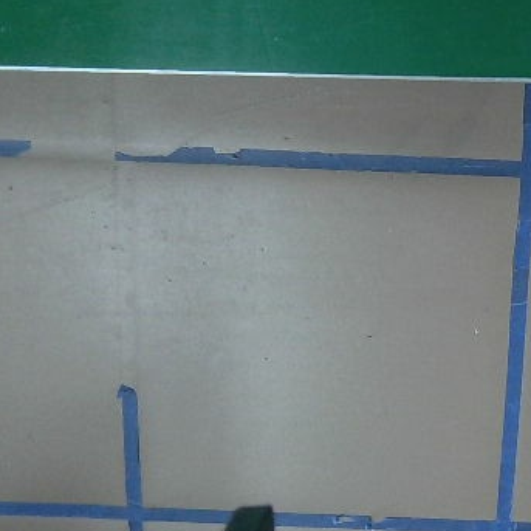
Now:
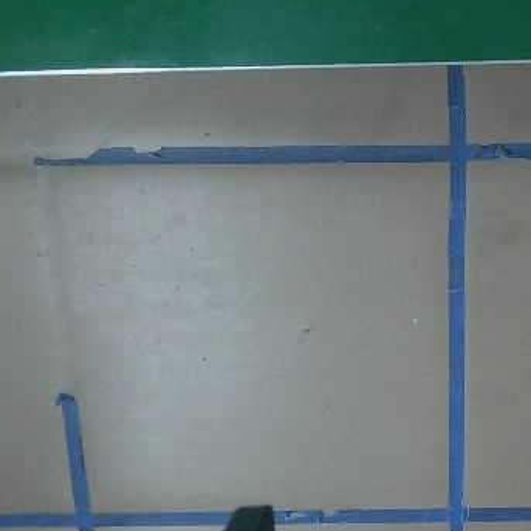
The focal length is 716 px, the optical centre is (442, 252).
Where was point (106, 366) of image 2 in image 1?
[169, 360]
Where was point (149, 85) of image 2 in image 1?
[233, 88]
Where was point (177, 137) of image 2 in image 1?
[256, 139]
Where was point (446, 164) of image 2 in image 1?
[517, 180]
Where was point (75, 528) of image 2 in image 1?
[124, 521]
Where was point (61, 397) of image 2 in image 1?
[122, 389]
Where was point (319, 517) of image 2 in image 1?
[367, 523]
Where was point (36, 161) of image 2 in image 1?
[117, 156]
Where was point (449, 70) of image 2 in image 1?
[526, 88]
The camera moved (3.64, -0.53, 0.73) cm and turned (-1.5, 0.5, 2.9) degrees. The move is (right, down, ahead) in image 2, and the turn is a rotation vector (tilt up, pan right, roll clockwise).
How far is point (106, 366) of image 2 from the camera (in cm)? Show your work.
Match in image 1: (169, 360)
Lens distortion: small
Corrected for the turn = (169, 360) rotated by (1.5, -0.5, -2.9) degrees = (168, 355)
Shift in x = 168 - 106 = 62 px
Pixels from centre = 168 - 442 = -274 px
Depth = (focal length · move right - pixels from centre · move ahead) / shift = (716 · 3.64 - (-274) · 0.73) / 62 = (2606.24 - (-200.02)) / 62 = 2806.26 / 62 = 45.3 cm
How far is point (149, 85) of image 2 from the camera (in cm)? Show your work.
Match in image 1: (233, 88)
Lens distortion: small
Corrected for the turn = (233, 88) rotated by (1.5, -0.5, -2.9) degrees = (216, 79)
Shift in x = 216 - 149 = 67 px
Pixels from centre = 216 - 442 = -226 px
Depth = (focal length · move right - pixels from centre · move ahead) / shift = (716 · 3.64 - (-226) · 0.73) / 67 = (2606.24 - (-164.98)) / 67 = 2771.22 / 67 = 41.4 cm
